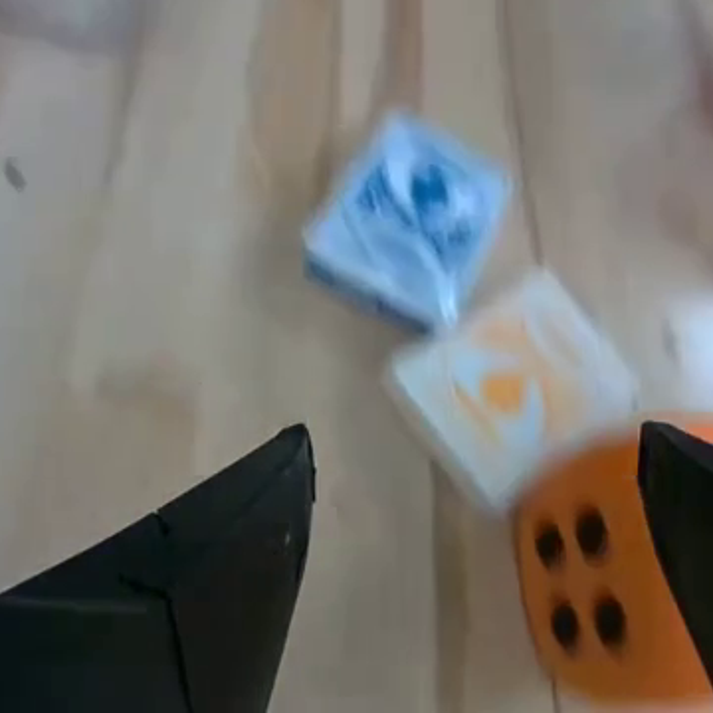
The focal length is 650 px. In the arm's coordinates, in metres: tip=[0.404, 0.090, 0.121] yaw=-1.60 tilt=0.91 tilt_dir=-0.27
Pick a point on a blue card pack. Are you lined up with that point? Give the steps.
Blue card pack: at (399, 236)
Going straight down, the gripper lands at: (347, 587)
Error right in the image ~ 0.009 m
Error up in the image ~ 0.134 m
Image right, in the arm's axes = (cos(yaw), sin(yaw)) = (cos(-1.60), sin(-1.60)) = (-0.029, -1.000)
Image up, in the arm's axes = (-sin(yaw), cos(yaw)) = (1.000, -0.029)
Move = error right * image right + error up * image up = 0.009 * (-0.029, -1.000) + 0.134 * (1.000, -0.029) = (0.134, -0.013) m
New position = tip + move = (0.404, 0.090) + (0.134, -0.013) = (0.538, 0.077) m
Distance to move = sqrt(0.134**2 + (-0.013)**2) = 0.135 m
Lined up (within 0.02 m)? 0.135 >= 0.02, so no
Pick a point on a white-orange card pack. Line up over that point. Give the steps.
White-orange card pack: at (517, 383)
Going straight down, the gripper lands at: (347, 587)
Error right in the image ~ 0.060 m
Error up in the image ~ 0.077 m
Image right, in the arm's axes = (cos(yaw), sin(yaw)) = (cos(-1.60), sin(-1.60)) = (-0.029, -1.000)
Image up, in the arm's axes = (-sin(yaw), cos(yaw)) = (1.000, -0.029)
Move = error right * image right + error up * image up = 0.060 * (-0.029, -1.000) + 0.077 * (1.000, -0.029) = (0.075, -0.062) m
New position = tip + move = (0.404, 0.090) + (0.075, -0.062) = (0.479, 0.028) m
Distance to move = sqrt(0.075**2 + (-0.062)**2) = 0.097 m
Already lined up (within 0.02 m)? 0.097 >= 0.02, so no
